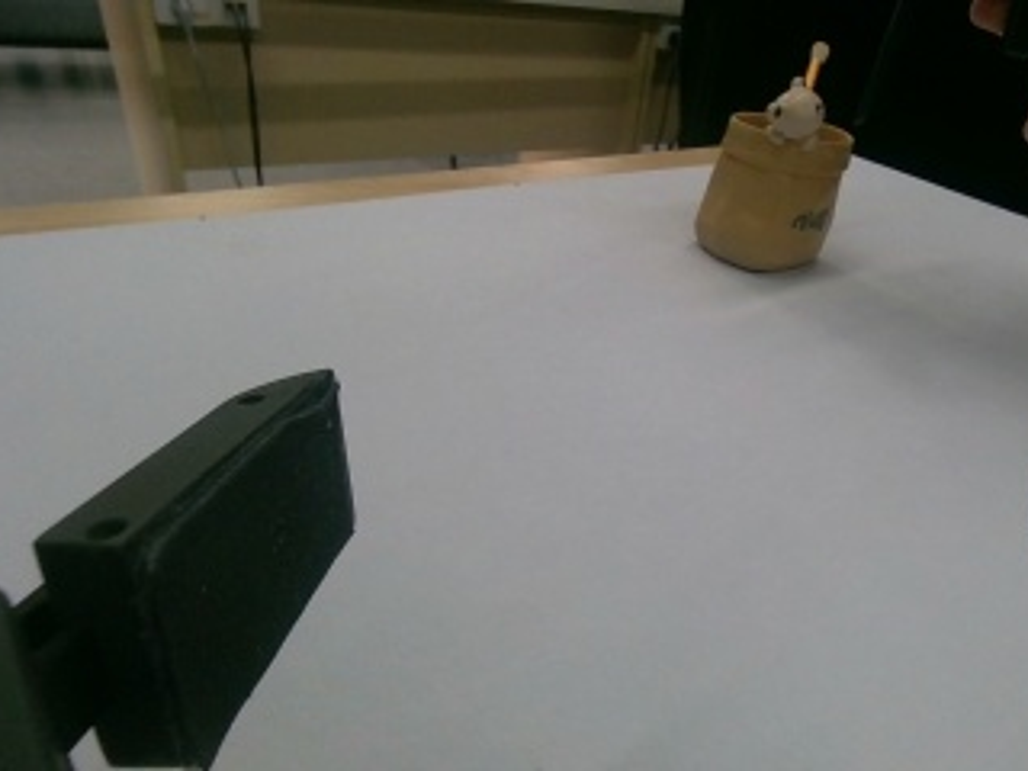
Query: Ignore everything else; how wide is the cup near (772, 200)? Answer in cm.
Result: 6.9 cm.
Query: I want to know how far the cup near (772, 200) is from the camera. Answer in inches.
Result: 15.3 in.
